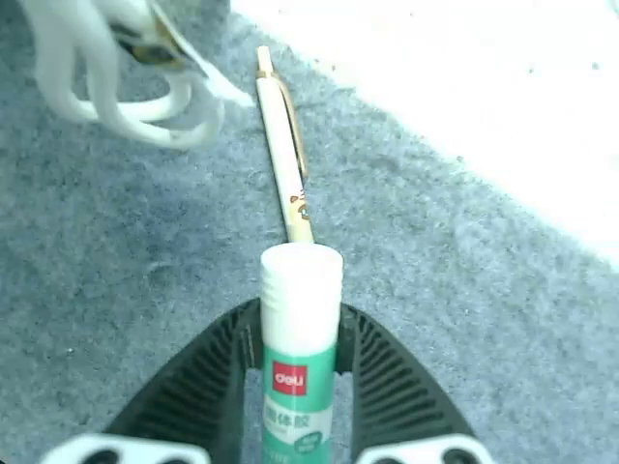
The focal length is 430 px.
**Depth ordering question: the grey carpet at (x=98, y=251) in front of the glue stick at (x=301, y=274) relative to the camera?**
No.

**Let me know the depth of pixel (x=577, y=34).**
19.4 cm.

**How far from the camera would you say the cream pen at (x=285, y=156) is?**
18.9 cm.

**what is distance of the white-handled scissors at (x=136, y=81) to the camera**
19.9 cm.

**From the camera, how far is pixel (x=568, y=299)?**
19.6 cm.

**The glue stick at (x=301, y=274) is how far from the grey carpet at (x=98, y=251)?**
13.1 cm.

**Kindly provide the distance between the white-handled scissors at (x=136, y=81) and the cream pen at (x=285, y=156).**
7.7 cm.

